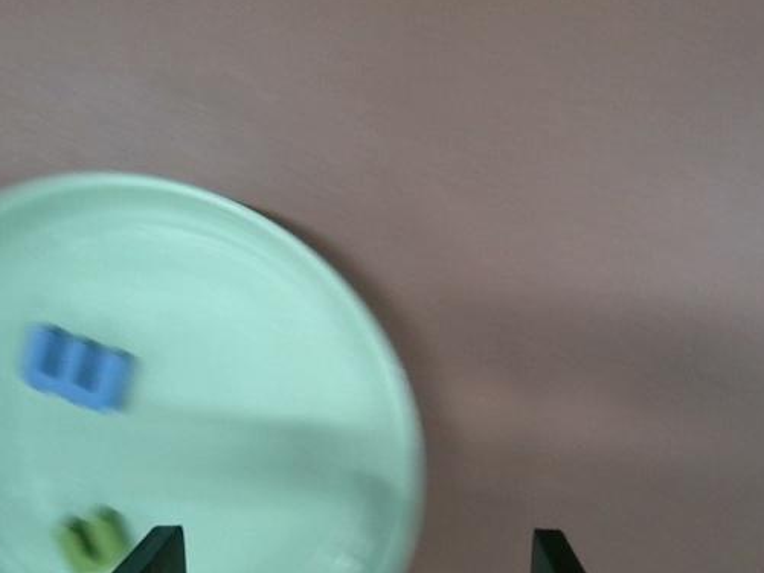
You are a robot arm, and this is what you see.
For a person standing where the camera is and facing the same way, which hand, left or right, is farther from the blue m-like letter at (77,366)?
A) right B) left

A

If the screen darkens row by row starting at the top, which of the small green letter at (93,543) or the blue m-like letter at (77,366) goes dark first?
A) the small green letter B) the blue m-like letter

B

If the gripper ignored the item closer to the image's bottom edge, which of the small green letter at (93,543) or the blue m-like letter at (77,366) would it pick?
A) the small green letter B) the blue m-like letter

B

